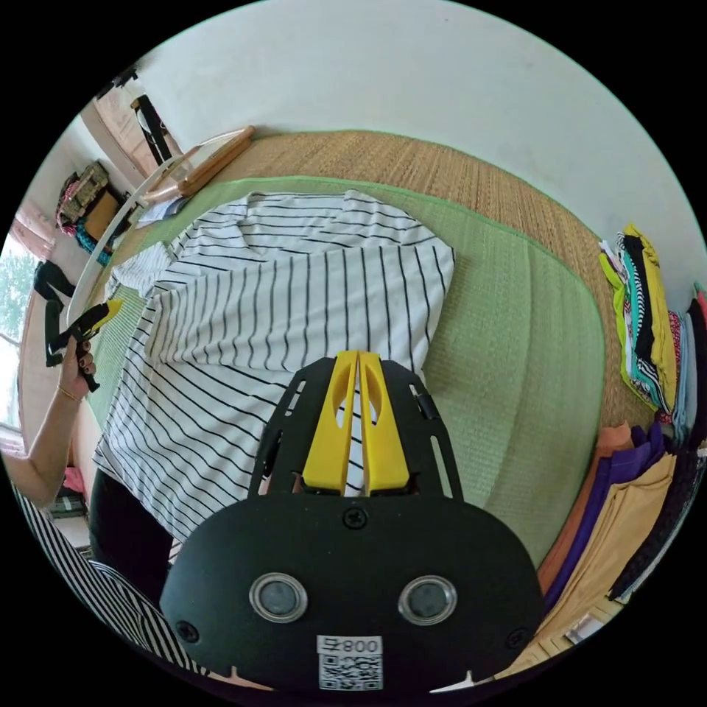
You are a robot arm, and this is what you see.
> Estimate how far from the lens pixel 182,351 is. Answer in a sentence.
The depth of pixel 182,351 is 0.280 metres.
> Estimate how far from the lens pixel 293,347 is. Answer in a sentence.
The depth of pixel 293,347 is 0.268 metres.
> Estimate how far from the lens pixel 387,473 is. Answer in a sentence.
The depth of pixel 387,473 is 0.061 metres.
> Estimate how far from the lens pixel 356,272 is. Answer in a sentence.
The depth of pixel 356,272 is 0.285 metres.
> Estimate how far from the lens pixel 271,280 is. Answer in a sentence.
The depth of pixel 271,280 is 0.293 metres.
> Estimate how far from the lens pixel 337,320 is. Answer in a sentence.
The depth of pixel 337,320 is 0.271 metres.
